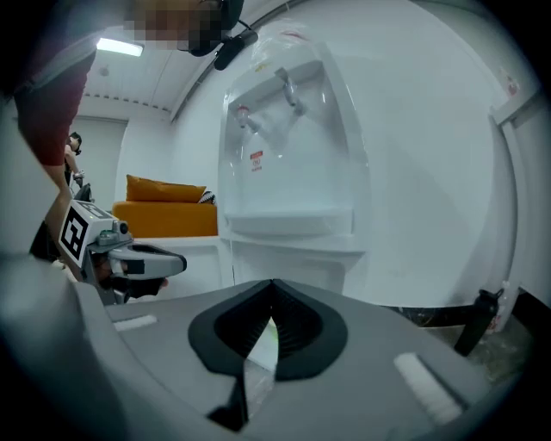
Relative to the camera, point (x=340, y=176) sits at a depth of 18.2 cm.
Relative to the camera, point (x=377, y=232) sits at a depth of 17.2 cm.
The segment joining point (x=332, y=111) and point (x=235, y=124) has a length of 24.4 cm.
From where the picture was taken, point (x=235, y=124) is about 29.7 cm away.
